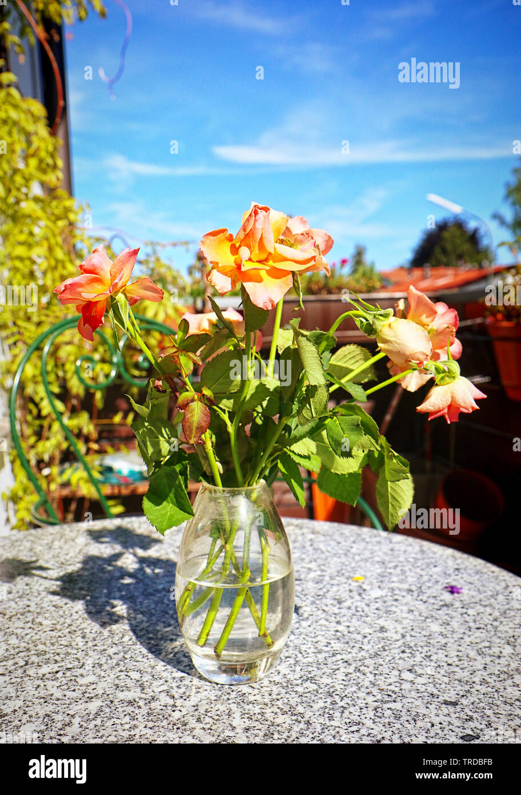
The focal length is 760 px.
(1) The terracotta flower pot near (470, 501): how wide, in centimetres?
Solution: 19.9cm.
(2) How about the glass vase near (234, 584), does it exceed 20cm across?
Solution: Nope.
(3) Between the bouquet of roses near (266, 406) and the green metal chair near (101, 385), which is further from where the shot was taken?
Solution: The green metal chair.
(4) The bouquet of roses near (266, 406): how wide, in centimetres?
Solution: 33.7cm.
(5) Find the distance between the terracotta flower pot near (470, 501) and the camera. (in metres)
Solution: 2.010m.
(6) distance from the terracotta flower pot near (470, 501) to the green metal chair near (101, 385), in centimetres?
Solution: 114.6cm.
